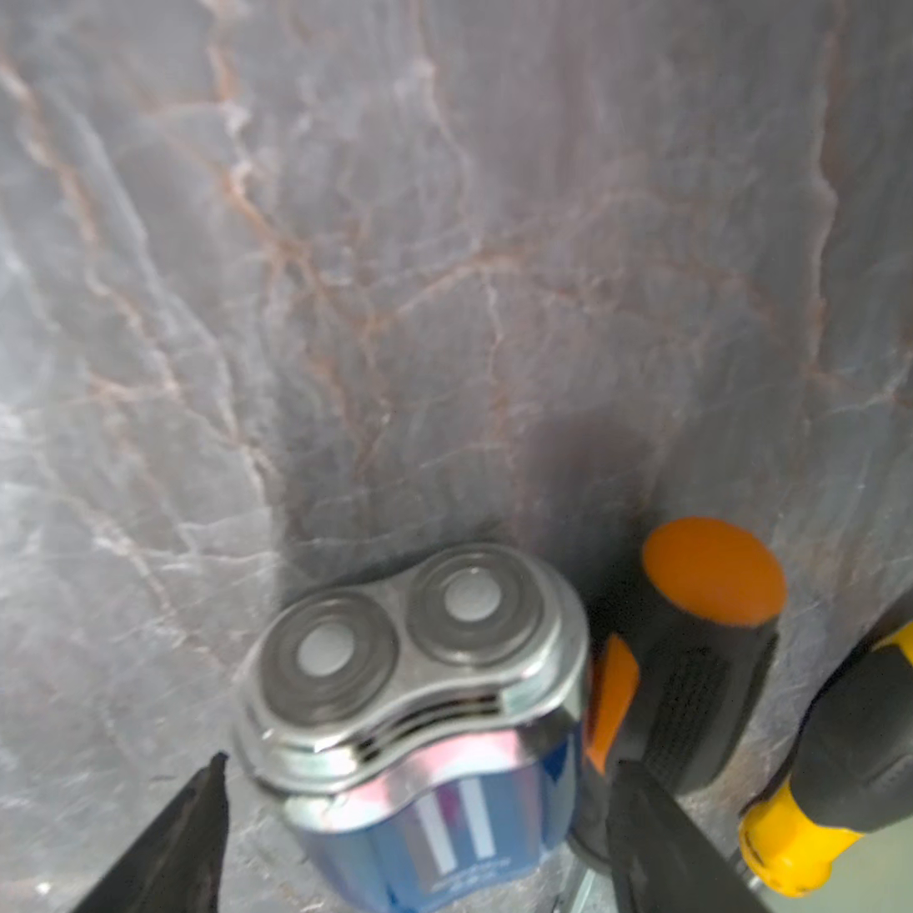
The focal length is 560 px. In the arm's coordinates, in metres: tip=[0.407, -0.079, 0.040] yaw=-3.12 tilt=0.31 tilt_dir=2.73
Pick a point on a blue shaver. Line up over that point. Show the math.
Blue shaver: at (436, 823)
Going straight down, the gripper lands at: (413, 802)
Gap right in the picture ≈ 0.001 m
Gap up in the picture ≈ 0.008 m (as if seen from straight overhead; perspective puts the point's pixel below the landing spot)
Picture right, in the arm's axes = (cos(yaw), sin(yaw)) = (cos(-3.12), sin(-3.12)) = (-1.000, -0.022)
Picture up, in the arm's axes = (-sin(yaw), cos(yaw)) = (0.022, -1.000)
Move = gap right * picture right + gap up * picture up = 0.001 * (-1.000, -0.022) + 0.008 * (0.022, -1.000) = (-0.001, -0.008) m
Target = tip + move = (0.407, -0.079) + (-0.001, -0.008) = (0.406, -0.087) m
Distance to move = sqrt((-0.001)^2 + (-0.008)^2) = 0.008 m
Lined up before moving (within 0.02 m)? 0.008 < 0.02, so yes
